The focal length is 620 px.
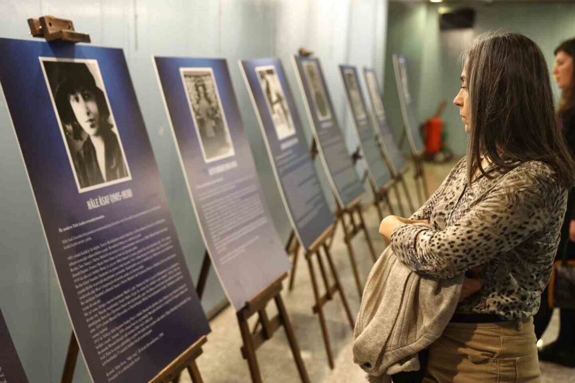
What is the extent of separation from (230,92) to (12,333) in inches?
51.8

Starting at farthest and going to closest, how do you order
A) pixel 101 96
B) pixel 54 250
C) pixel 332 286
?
pixel 332 286 > pixel 101 96 > pixel 54 250

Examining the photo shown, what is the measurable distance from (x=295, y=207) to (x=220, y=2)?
140 centimetres

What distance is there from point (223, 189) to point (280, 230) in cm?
233

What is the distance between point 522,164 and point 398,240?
1.09ft

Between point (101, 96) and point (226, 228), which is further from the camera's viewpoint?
point (226, 228)

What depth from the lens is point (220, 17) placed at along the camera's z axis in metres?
3.60

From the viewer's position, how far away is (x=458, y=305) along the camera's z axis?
1517mm

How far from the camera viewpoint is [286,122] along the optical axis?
10.5 feet

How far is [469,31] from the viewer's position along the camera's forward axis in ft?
23.7

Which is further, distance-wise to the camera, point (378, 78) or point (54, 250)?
point (378, 78)

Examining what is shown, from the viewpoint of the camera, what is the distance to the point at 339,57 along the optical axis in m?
6.24

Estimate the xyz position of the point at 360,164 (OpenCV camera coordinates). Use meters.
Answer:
(0.84, -0.31, 7.13)

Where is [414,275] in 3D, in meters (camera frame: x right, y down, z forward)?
(0.30, 0.20, 1.46)

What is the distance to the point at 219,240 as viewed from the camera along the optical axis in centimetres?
233

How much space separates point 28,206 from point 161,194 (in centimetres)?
54

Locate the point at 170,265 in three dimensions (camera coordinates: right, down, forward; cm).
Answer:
(-38, 24, 199)

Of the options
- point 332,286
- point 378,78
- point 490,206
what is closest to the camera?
point 490,206

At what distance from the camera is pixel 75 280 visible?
1620mm

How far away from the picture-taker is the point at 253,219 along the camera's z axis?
260cm

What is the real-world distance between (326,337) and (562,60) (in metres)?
1.76

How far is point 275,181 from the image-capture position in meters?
4.61

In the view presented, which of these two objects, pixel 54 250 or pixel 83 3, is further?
pixel 83 3
